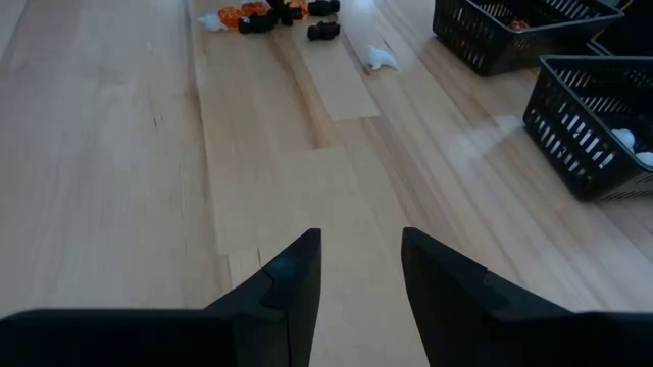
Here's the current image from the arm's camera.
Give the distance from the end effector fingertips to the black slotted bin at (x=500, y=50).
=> 10.5 inches
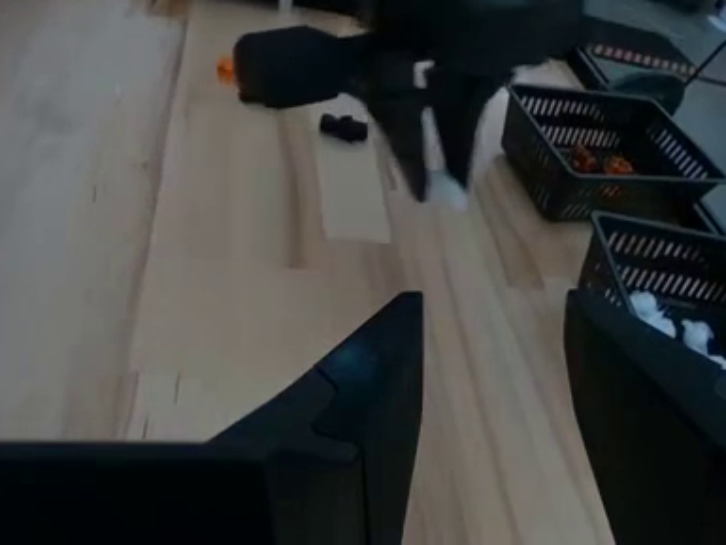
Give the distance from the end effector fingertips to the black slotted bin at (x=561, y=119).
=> 16.4 inches
